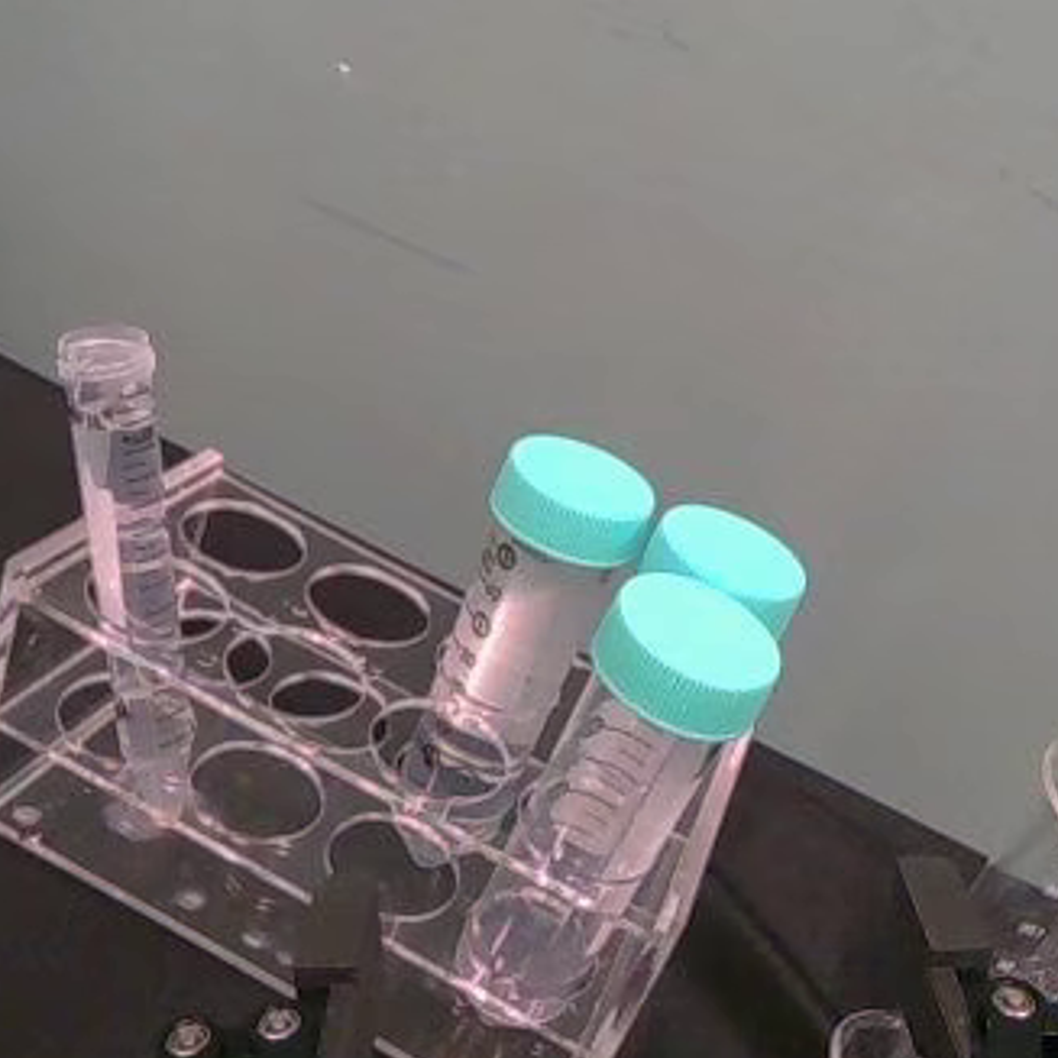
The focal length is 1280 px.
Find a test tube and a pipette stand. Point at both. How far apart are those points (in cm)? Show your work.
Test tube: at (108, 360), depth ≈ 24.8 cm
Pipette stand: at (315, 635), depth ≈ 30.7 cm
Difference across the image ≈ 6.8 cm
Depth difference = 30.7 - 24.8 = 5.9 cm
Distance = sqrt(difference across the image^2 + depth difference^2) = sqrt(6.8^2 + 5.9^2) = 9.0 cm
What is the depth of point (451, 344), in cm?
80.7
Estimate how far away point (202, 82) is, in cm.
79.4
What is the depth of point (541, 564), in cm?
26.9
